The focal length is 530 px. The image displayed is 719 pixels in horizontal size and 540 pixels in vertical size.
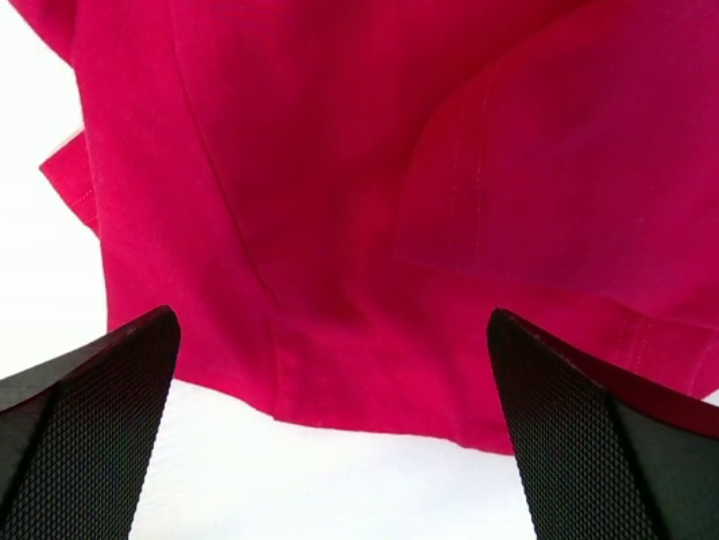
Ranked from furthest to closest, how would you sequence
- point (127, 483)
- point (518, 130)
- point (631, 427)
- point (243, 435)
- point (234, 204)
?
point (243, 435) → point (234, 204) → point (518, 130) → point (127, 483) → point (631, 427)

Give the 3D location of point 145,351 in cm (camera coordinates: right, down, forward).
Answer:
(-5.1, 1.9, 12.3)

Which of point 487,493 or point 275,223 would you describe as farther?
point 487,493

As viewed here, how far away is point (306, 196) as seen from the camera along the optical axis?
0.159 metres

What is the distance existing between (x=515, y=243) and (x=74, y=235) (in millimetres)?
146

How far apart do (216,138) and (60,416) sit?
90 mm

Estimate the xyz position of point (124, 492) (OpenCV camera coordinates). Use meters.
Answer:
(-0.051, 0.048, 0.113)

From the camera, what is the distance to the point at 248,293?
17.6 centimetres

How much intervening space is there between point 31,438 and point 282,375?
116mm

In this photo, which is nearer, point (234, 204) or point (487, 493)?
point (234, 204)

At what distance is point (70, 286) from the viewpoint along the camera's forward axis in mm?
189

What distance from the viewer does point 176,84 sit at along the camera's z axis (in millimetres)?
141

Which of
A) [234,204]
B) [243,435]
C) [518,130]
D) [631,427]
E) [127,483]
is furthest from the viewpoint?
[243,435]

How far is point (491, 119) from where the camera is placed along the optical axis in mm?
137

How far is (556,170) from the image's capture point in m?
0.141

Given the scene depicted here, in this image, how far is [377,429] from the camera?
0.202 meters

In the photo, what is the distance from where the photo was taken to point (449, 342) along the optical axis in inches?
7.23

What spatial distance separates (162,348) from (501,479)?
0.504 feet

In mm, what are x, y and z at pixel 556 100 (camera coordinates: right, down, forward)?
(49, -42, 132)

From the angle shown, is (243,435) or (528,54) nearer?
(528,54)

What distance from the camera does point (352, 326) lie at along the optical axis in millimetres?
182

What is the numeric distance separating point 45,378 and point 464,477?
0.579ft
